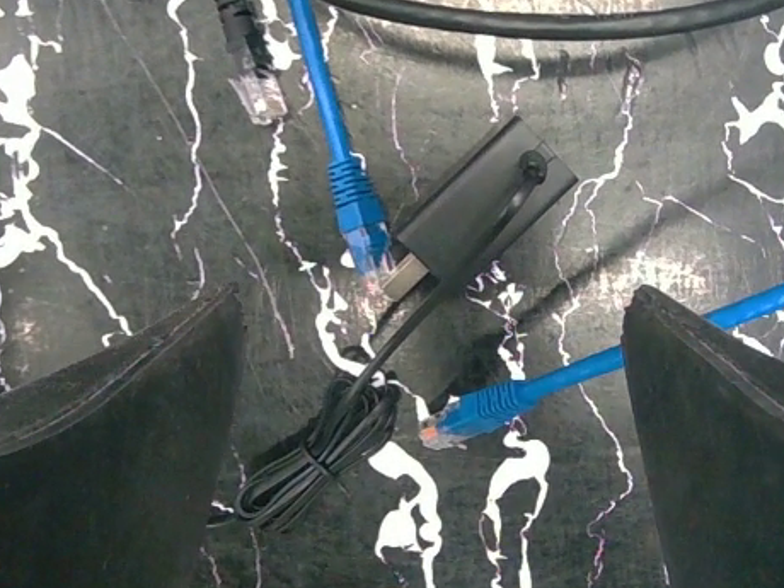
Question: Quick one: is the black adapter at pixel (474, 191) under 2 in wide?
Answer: yes

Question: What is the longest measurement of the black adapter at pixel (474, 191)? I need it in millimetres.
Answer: 64

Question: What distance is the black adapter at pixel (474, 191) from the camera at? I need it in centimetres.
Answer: 20.5

